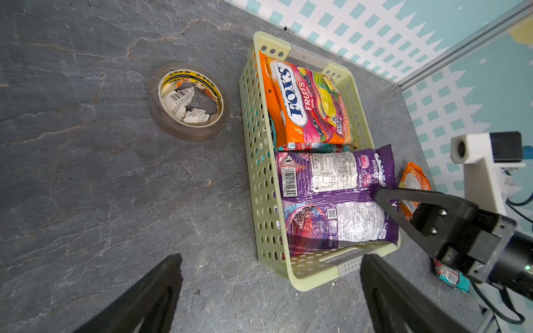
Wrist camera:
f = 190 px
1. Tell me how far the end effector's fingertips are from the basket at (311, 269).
127 millimeters
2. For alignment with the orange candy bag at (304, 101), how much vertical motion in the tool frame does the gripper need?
up by 40 millimeters
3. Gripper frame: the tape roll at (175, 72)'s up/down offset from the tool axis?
up by 75 millimeters
